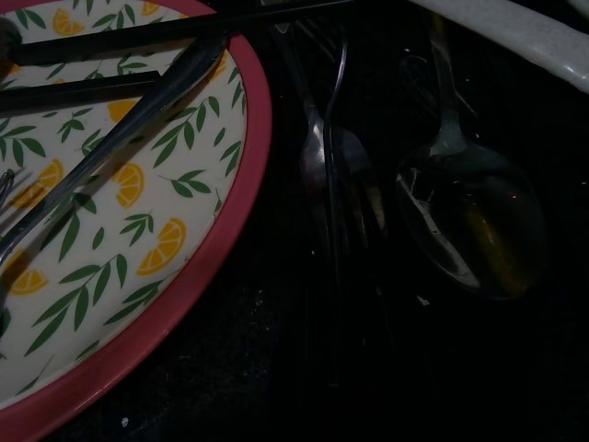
* **camera range to the point at (x=33, y=42):** 15.8 centimeters
* **Euclidean distance the point at (x=73, y=200) to the point at (x=112, y=121):** 4.0 centimeters
* **the point at (x=112, y=121) distance from viewpoint:** 13.9 centimeters
